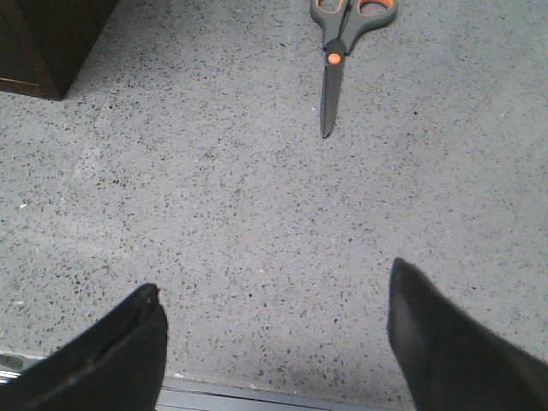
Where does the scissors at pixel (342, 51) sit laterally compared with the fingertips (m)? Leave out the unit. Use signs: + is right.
0.054
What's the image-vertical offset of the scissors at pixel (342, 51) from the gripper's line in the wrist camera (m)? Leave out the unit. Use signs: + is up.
0.059
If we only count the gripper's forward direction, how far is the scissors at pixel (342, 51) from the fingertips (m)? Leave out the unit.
0.276
